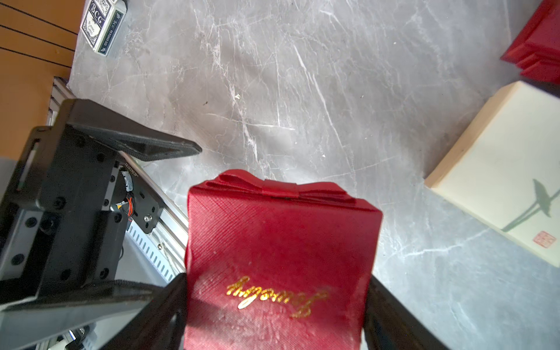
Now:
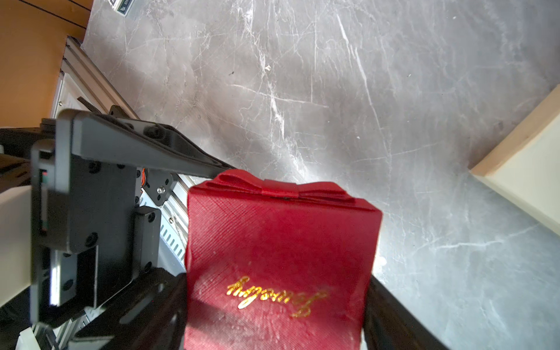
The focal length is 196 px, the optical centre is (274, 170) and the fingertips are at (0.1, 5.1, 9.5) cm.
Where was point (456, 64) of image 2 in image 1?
[401, 84]
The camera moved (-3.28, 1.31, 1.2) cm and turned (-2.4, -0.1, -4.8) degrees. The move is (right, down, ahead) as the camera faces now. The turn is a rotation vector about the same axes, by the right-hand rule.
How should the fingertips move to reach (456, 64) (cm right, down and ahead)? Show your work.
Same point in image 1: (401, 84)
Lens distortion: small
With the camera's turn undone = (401, 84) rotated by (2.4, 0.1, 4.8) degrees = (411, 85)
Disparity in x = 411 - 456 = -45 px
Pixels from centre = 411 - 274 = 137 px
Depth = (focal length × move right - pixels from centre × move ahead) / disparity = (196 × (-3.28) - 137 × 1.2) / (-45) = (-642.88 - 164.4) / (-45) = -807.28 / (-45) = 17.9 cm
Right of the camera ≈ 16.7 cm
Down from the camera ≈ -9.0 cm
Offset = (right, down, depth) - fingertips = (16.7, -9.0, 17.9) - (0.1, 5.1, 9.5) = (16.6, -14.1, 8.4) cm
Would the fingertips close on that exact spot? no
